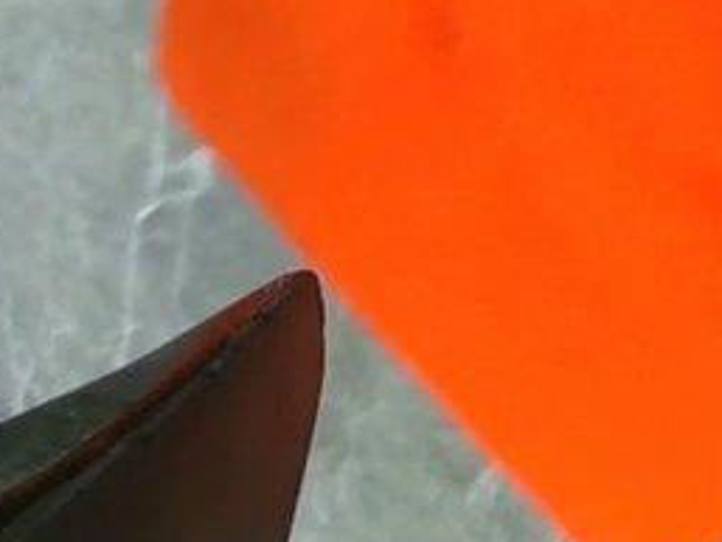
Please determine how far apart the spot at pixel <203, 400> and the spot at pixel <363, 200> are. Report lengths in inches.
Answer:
Just about 6.7 inches.
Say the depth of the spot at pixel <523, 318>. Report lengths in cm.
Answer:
The camera is 25.1 centimeters from the spot at pixel <523, 318>.
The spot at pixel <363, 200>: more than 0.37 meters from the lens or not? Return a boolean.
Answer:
false
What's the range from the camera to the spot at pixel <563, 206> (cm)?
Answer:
It's about 22.8 centimeters away.
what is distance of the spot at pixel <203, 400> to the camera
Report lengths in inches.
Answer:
Maybe 4.3 inches.
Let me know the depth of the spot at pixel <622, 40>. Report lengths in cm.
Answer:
20.0 centimeters from the camera.
